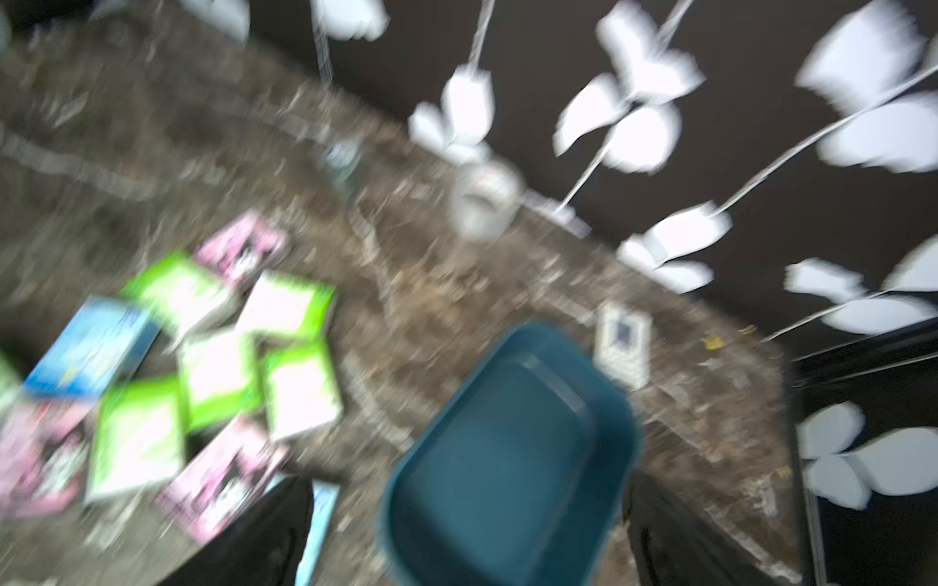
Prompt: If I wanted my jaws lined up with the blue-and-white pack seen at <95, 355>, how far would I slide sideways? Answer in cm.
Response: left by 30.2

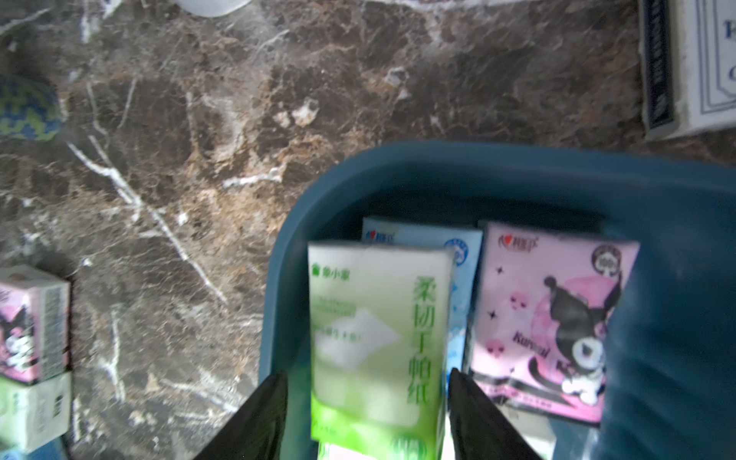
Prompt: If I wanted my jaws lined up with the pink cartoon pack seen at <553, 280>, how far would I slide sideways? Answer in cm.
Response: right by 6.8

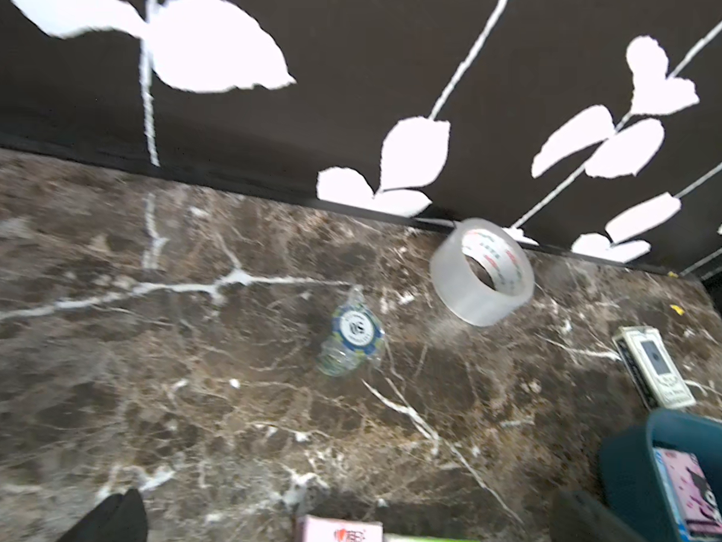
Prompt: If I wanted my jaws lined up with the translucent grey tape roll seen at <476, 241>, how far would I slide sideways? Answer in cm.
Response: right by 13.4

